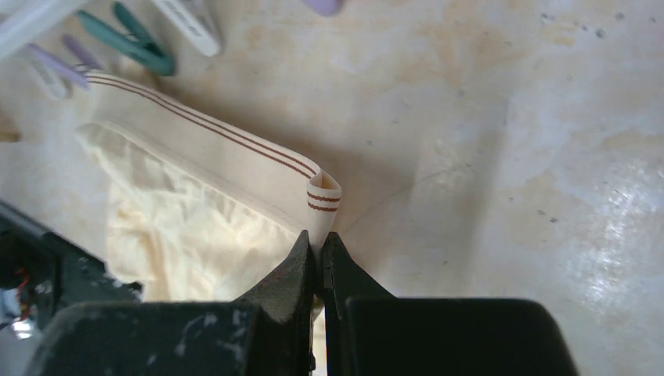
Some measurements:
The spot at pixel 292,207 or the spot at pixel 127,144: which one is farther away from the camera?
Answer:
the spot at pixel 127,144
For the spot at pixel 492,145 and the spot at pixel 191,203, which is farther from the camera?
Answer:
the spot at pixel 191,203
Given the spot at pixel 533,332 and the spot at pixel 434,24, return the one closer to the camera.
Answer:
the spot at pixel 533,332
Estimate the camera's range to the spot at pixel 196,183.
Answer:
about 22.1 cm
Could you work out the distance between the spot at pixel 127,144 and the spot at pixel 196,183?
Answer:
about 6.7 cm
